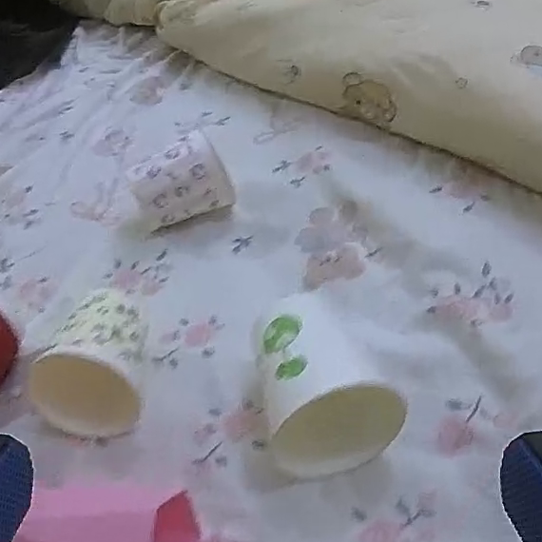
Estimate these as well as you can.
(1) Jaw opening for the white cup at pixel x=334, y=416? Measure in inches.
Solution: approximately 2.3 in
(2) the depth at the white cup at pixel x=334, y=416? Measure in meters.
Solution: approximately 0.272 m
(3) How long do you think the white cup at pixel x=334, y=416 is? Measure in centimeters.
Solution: approximately 9.4 cm
